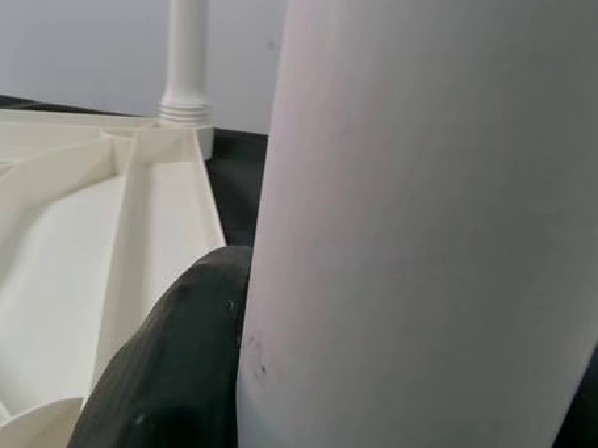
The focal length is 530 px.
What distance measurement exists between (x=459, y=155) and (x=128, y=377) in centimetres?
4.3

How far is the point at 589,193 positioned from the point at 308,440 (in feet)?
0.13

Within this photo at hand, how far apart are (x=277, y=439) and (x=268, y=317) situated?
0.01m

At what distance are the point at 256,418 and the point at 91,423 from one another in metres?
0.02

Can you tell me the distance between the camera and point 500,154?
0.176 feet

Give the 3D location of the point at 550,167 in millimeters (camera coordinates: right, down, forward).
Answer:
(26, -6, 54)

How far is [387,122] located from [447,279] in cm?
1.8

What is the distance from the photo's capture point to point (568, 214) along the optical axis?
0.06m

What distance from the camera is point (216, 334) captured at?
2.50 inches

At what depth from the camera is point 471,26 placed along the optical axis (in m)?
0.05

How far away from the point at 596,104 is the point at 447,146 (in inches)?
0.59

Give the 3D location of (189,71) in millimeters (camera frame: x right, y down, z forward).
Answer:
(-103, -145, 499)

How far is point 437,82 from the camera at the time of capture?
2.08 inches

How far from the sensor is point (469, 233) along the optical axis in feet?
0.18

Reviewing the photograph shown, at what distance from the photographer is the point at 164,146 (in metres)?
0.49

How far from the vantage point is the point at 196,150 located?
0.47 m

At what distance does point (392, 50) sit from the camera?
0.05 m

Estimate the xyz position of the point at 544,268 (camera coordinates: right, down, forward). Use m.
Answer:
(0.027, 0.005, 0.058)
